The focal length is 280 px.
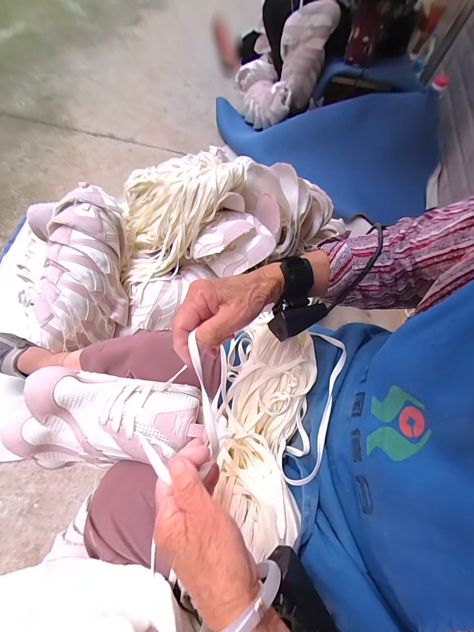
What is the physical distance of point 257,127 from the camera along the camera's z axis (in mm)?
1420

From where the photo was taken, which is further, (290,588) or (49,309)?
(49,309)

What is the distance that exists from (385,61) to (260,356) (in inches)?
61.04

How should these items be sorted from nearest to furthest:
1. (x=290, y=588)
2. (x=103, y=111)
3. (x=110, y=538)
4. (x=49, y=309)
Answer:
(x=290, y=588), (x=110, y=538), (x=49, y=309), (x=103, y=111)

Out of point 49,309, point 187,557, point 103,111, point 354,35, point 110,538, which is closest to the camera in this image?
point 187,557

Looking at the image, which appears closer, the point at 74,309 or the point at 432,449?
the point at 432,449

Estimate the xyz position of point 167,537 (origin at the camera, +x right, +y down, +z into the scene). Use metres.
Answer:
(-0.051, 0.162, 0.206)

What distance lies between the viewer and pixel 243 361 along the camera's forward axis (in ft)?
1.315

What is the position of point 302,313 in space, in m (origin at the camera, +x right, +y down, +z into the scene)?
(0.074, -0.003, 0.323)

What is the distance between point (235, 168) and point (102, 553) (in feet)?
2.380

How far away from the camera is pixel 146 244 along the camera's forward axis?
2.411ft

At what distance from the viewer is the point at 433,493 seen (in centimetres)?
19.6

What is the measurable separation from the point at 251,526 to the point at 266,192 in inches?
25.12

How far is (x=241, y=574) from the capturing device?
0.612ft

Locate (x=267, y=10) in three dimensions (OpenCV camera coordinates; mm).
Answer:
(157, -1551, 1429)

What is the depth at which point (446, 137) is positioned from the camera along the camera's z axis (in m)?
1.021

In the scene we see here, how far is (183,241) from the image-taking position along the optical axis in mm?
682

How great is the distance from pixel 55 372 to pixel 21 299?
0.487m

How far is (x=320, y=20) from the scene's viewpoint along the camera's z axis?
43.53 inches

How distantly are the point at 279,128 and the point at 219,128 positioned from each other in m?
0.303

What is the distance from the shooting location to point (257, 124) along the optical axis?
1410 millimetres

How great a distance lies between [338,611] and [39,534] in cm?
62.9
